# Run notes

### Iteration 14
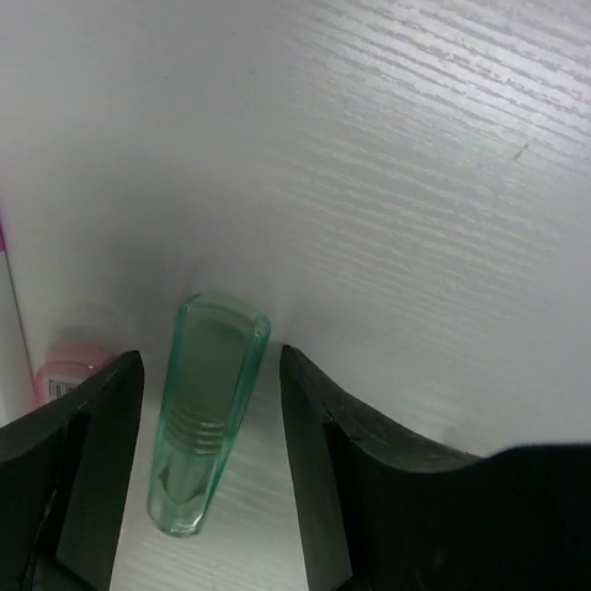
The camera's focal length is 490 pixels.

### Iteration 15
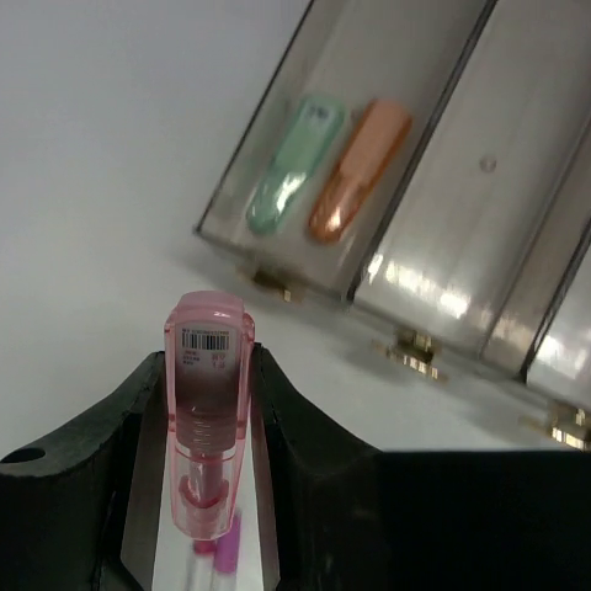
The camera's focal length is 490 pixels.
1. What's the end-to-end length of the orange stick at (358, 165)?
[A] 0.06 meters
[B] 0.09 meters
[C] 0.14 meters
[B] 0.09 meters
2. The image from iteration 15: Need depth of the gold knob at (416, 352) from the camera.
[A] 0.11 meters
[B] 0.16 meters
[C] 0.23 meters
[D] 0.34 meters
[C] 0.23 meters
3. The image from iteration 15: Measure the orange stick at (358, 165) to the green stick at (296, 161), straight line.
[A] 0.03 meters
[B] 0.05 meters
[A] 0.03 meters
